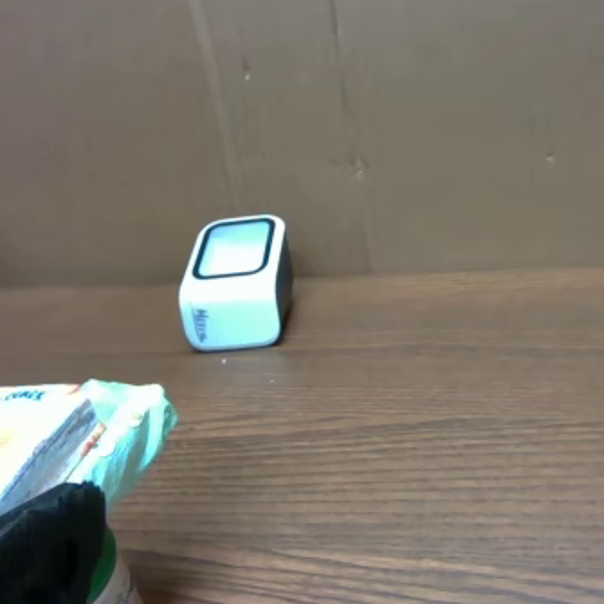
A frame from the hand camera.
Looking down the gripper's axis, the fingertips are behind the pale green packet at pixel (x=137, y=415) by 143 millimeters.
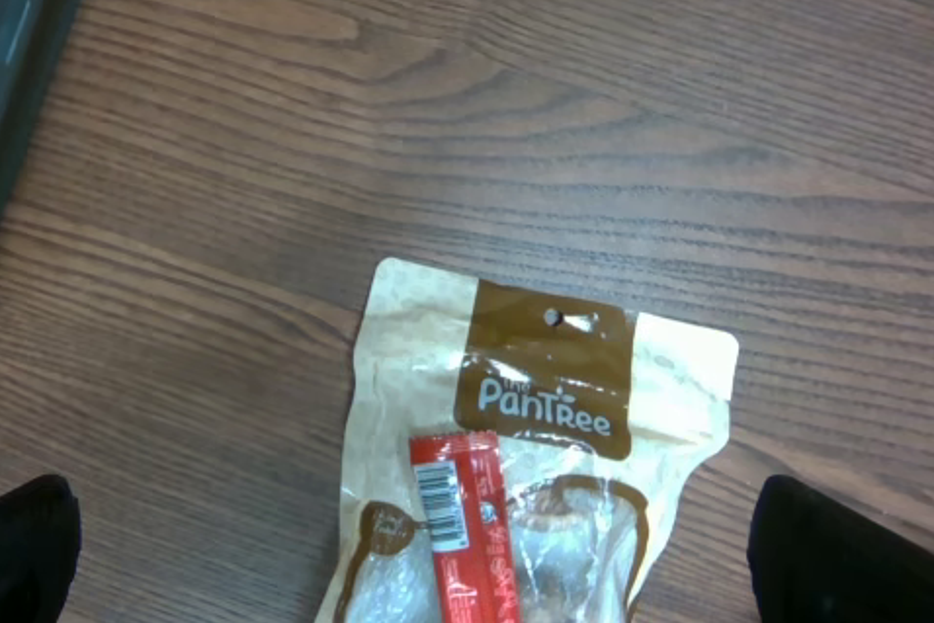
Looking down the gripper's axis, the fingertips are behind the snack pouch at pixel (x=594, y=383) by 143 millimeters.
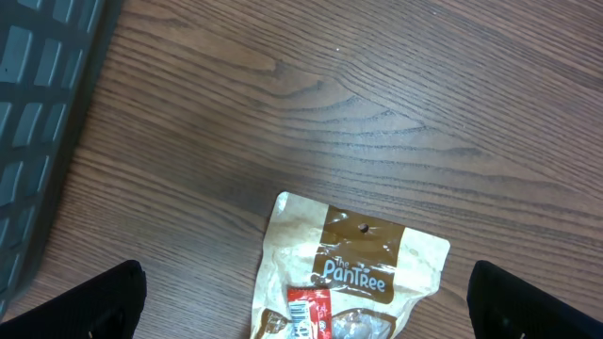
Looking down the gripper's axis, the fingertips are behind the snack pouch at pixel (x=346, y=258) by 122 millimeters.
